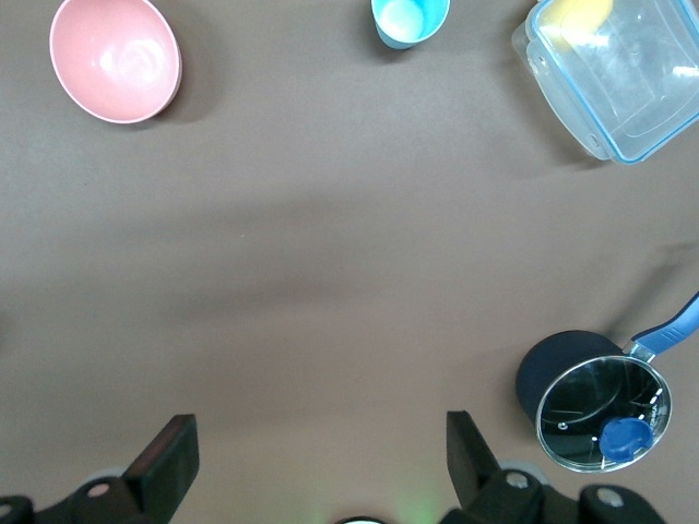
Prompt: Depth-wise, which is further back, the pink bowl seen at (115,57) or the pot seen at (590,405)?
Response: the pot

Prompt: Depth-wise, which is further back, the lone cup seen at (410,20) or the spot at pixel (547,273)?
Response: the spot at pixel (547,273)

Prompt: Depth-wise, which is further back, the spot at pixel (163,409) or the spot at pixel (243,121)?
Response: the spot at pixel (163,409)

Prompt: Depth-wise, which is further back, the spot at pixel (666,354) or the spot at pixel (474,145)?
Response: the spot at pixel (666,354)

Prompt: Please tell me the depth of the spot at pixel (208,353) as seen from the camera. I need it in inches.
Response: 23.7 inches

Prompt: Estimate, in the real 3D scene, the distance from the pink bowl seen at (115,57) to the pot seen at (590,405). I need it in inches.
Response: 30.5 inches

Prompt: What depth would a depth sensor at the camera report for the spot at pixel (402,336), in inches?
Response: 23.5 inches

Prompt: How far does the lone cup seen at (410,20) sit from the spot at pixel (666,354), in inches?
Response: 22.9 inches

